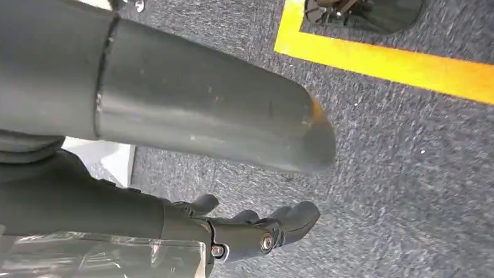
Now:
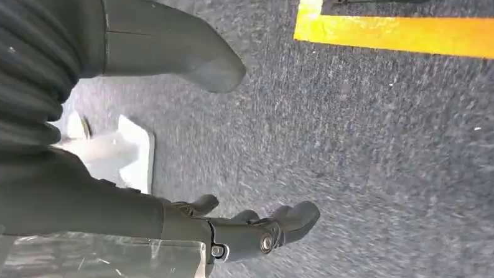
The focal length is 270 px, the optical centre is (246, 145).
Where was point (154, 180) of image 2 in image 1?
[134, 172]
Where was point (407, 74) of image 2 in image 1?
[370, 96]
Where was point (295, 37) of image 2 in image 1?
[275, 49]
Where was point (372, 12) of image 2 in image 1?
[345, 36]
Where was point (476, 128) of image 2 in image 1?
[422, 151]
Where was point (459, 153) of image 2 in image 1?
[407, 171]
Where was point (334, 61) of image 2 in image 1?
[308, 77]
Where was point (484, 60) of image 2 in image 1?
[433, 93]
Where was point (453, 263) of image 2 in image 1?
[393, 266]
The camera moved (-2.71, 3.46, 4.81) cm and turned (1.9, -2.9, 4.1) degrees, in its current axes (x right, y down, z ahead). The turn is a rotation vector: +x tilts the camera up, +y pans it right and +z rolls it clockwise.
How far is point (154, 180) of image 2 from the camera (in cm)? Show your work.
Same point in image 1: (134, 172)
Lens distortion: small
With the camera's turn undone = (134, 172) rotated by (-1.9, 2.9, -4.1) degrees = (152, 188)
Parallax in y = 188 − 180 = 8 px, too small to triangulate
Estimated depth ≈ 126.5 cm
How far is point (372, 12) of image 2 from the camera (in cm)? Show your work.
Same point in image 1: (345, 36)
Lens distortion: small
With the camera's turn undone = (345, 36) rotated by (-1.9, 2.9, -4.1) degrees = (352, 37)
Parallax in y = 37 − 12 = 25 px
Pixels from centre = 37 − 145 = -108 px
Depth = (focal length × move down − pixels from centre × move ahead) ÷ parallax = (270 × 3.46 − (-108) × 4.81) ÷ 25 = (934.2 − (-519.48)) ÷ 25 = 1453.68 ÷ 25 = 58.1 cm
